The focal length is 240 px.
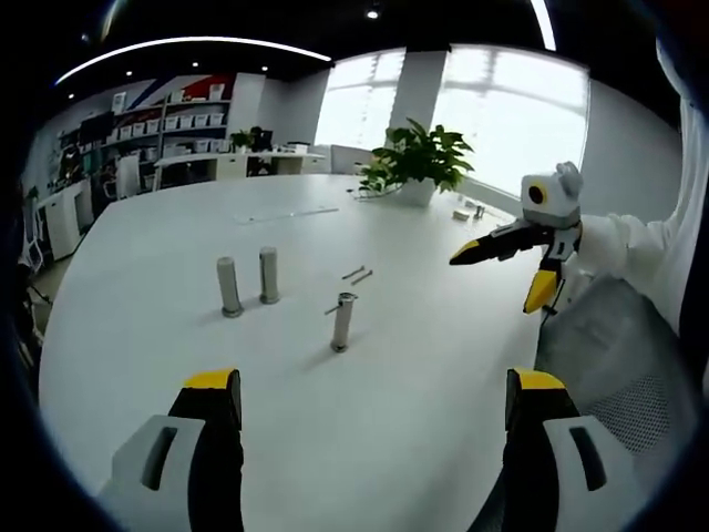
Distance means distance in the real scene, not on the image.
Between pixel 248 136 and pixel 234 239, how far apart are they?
3.229 m

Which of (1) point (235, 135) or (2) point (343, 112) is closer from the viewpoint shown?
(1) point (235, 135)

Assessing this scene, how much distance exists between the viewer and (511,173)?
197.1 centimetres

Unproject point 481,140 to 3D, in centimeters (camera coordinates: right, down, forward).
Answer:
(122.8, -142.2, 207.0)

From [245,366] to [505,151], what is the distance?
2.695 meters

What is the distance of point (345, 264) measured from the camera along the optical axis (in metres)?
0.384

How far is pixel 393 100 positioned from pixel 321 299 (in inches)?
134.85

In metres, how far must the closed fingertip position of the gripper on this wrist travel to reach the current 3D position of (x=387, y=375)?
0.103

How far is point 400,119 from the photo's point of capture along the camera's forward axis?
2616mm

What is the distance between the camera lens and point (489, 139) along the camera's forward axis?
201.0 cm

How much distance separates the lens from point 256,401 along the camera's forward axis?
153 millimetres

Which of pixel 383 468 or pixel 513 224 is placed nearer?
pixel 383 468

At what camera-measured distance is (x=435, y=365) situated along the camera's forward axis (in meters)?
0.229

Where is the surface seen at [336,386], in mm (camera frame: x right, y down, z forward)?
(-29, 102, 187)

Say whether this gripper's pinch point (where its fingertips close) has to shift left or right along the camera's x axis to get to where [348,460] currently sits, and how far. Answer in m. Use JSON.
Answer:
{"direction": "left", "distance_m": 0.018}

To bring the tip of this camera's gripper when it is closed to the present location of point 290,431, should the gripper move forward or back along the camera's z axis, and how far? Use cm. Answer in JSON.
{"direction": "forward", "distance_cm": 2.4}

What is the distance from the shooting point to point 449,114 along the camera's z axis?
220.8cm

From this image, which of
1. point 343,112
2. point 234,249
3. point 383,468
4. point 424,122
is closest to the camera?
point 383,468

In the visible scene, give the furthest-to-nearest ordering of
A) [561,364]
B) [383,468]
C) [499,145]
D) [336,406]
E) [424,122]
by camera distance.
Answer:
[424,122], [499,145], [561,364], [336,406], [383,468]

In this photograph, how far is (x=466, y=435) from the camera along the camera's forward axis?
15.6cm

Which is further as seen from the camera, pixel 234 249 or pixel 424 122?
pixel 424 122

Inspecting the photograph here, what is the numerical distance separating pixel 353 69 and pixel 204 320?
450.0 cm

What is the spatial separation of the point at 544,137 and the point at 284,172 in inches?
140.88

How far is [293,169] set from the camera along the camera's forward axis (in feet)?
10.413

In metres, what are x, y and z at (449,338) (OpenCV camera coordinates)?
(0.099, 0.084, 0.269)

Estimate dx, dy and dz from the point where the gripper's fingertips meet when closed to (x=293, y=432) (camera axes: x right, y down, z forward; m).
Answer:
(-0.061, 0.064, 0.024)

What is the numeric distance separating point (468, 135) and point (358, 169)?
1.456m
